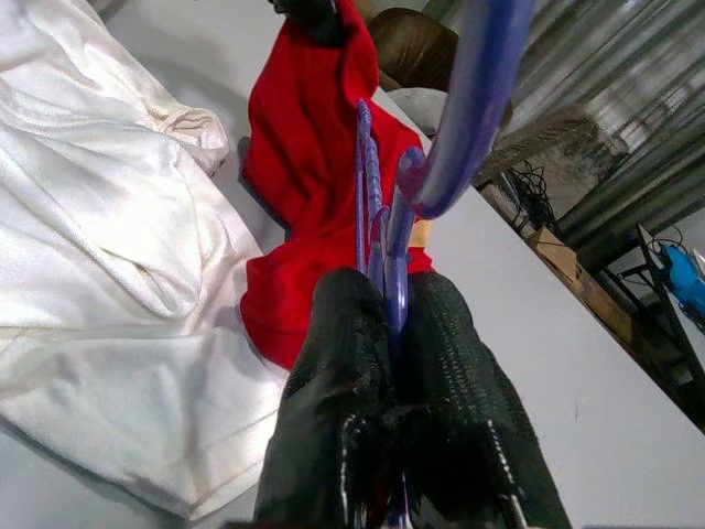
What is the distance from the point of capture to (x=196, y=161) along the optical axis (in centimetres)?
26.2

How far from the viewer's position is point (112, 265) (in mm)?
169

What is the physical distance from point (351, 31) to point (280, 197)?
108 millimetres

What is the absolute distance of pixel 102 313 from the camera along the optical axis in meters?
0.162

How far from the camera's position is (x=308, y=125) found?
27.4 centimetres

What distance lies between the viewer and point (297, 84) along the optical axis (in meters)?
0.267

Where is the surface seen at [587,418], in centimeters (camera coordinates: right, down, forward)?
(22.0, 14.6, 41.6)

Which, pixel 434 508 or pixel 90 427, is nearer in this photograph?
pixel 434 508

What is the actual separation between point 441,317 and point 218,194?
0.207 m

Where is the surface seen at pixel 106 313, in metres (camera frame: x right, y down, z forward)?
(-0.091, 0.019, 0.163)

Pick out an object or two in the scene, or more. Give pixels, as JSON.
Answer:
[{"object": "purple hook", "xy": [468, 99]}]

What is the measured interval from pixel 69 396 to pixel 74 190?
3.13 inches

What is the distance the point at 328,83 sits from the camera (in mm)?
258

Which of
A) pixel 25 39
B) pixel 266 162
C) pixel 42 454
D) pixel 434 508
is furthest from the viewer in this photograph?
pixel 266 162

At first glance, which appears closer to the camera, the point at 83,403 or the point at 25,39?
the point at 83,403

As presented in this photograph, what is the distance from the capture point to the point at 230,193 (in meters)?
0.278

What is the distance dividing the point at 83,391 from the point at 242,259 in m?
0.108

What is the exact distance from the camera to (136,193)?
19.5cm
